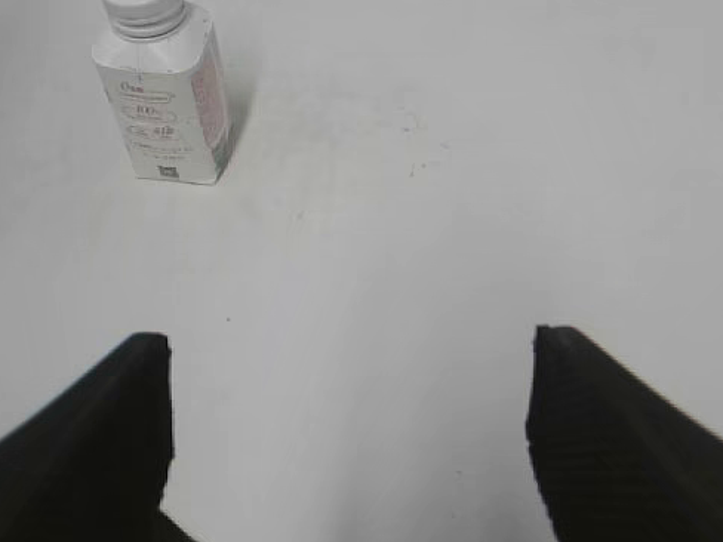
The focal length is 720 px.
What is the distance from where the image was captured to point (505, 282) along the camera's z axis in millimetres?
398

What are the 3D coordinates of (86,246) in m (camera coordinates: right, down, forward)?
(-0.157, -0.014, 0.416)

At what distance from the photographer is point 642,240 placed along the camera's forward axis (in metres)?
0.412

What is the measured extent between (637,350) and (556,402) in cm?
28.8

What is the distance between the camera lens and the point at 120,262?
410mm

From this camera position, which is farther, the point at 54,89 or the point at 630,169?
the point at 54,89

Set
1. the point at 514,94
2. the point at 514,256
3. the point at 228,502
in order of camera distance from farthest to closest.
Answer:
the point at 514,94 > the point at 514,256 > the point at 228,502

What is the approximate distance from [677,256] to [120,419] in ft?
1.218

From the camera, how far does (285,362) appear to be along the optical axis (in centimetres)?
37.4

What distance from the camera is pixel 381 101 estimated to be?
47.8 centimetres

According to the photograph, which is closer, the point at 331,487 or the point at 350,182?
the point at 331,487

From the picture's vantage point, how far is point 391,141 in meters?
0.459

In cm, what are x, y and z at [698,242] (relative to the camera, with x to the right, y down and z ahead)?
(18.9, -1.6, 41.0)

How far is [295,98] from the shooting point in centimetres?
48.1

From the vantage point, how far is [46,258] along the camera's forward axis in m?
0.412

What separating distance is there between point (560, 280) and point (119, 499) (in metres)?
0.331

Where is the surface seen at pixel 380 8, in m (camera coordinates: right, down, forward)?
(0.014, -0.196, 0.532)

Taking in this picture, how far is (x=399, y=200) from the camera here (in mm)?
431

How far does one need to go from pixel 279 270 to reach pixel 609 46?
28.7cm

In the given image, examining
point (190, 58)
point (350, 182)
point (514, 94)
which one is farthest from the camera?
point (514, 94)

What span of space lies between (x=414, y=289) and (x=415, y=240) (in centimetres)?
3.3

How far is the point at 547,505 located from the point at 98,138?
16.43 inches
